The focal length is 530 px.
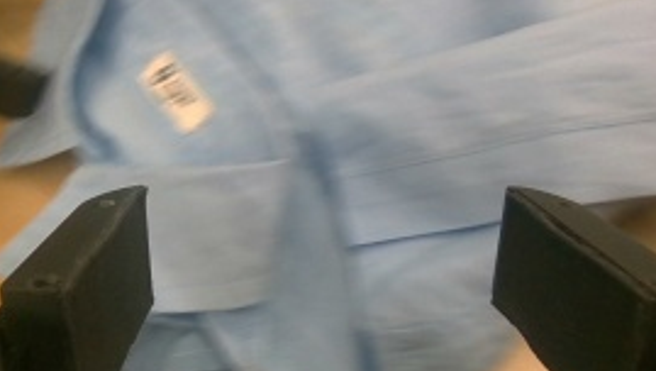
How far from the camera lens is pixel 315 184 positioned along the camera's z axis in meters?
0.181

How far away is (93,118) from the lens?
0.644 feet

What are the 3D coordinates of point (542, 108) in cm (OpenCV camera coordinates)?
(6.9, -2.5, 17.8)

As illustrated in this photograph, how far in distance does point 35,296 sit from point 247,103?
0.447ft

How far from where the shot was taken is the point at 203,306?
16.3 cm

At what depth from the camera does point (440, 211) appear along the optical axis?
176mm

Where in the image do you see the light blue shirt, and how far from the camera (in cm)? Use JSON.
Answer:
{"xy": [398, 172], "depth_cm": 17.9}

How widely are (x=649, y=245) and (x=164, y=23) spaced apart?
18.7 cm

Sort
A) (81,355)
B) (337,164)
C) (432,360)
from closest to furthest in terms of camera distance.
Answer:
(81,355), (432,360), (337,164)

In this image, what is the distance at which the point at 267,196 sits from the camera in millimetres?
175

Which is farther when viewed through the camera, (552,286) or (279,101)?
(279,101)

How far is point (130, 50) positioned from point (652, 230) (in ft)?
0.638

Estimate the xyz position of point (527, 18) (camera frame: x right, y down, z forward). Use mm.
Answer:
(71, -60, 196)

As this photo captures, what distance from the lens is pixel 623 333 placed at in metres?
0.072

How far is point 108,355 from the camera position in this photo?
0.248 ft

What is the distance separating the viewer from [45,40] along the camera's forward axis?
0.696 feet

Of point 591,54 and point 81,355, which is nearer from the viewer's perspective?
point 81,355
